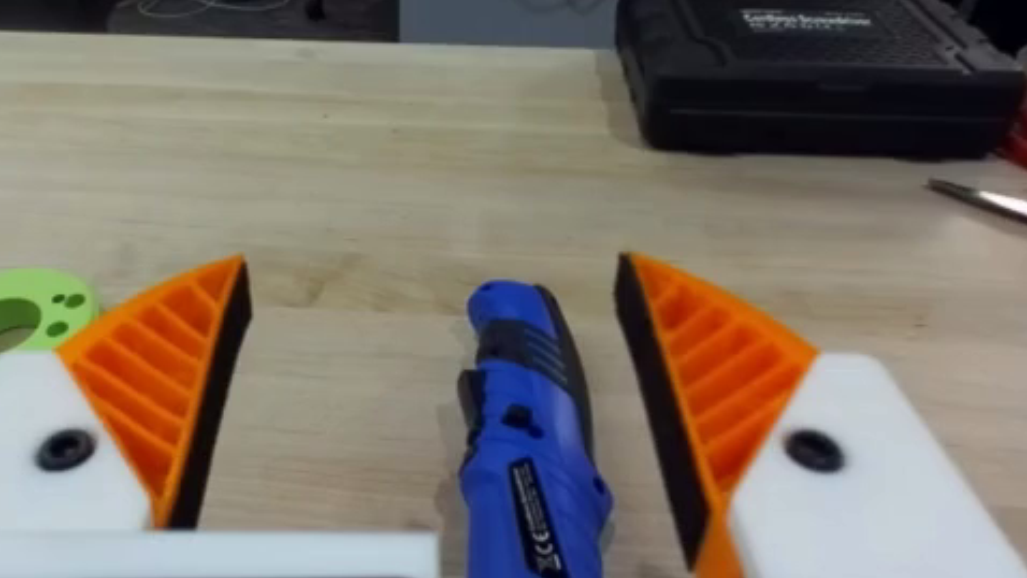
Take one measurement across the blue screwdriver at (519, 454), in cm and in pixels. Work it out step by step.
Physical size ≈ 4.9 cm
Edge pixels: (464, 456), (593, 453)
Size in the image = √((593 - 464)² + (456 - 453)²) = 129 px
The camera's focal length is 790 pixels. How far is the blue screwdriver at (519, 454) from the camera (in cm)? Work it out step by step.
Distance from the camera = focal length · physical size / size in the image = 790 · 4.9 / 129 = 30.0 cm
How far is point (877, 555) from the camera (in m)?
0.103
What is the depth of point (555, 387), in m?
0.319
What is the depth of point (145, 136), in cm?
54.0
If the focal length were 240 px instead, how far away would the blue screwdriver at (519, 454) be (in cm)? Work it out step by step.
Distance from the camera = focal length · physical size / size in the image = 240 · 4.9 / 129 = 9.1 cm
